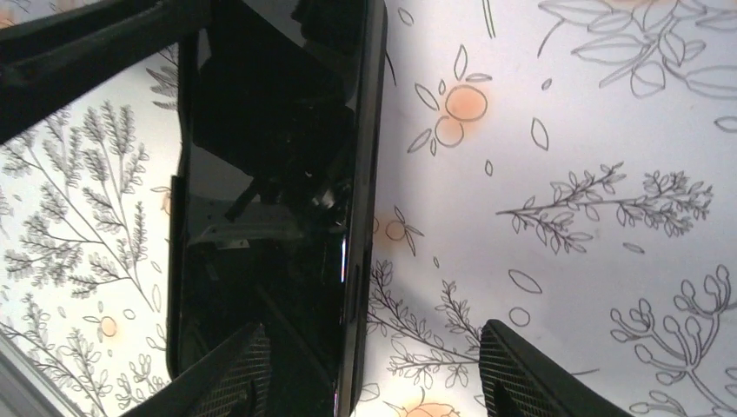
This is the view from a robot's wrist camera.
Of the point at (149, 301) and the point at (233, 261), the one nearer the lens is the point at (233, 261).
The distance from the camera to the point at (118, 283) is 160 mm.
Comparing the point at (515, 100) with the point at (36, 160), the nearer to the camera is the point at (515, 100).
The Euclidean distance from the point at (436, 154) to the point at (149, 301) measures 133 mm.
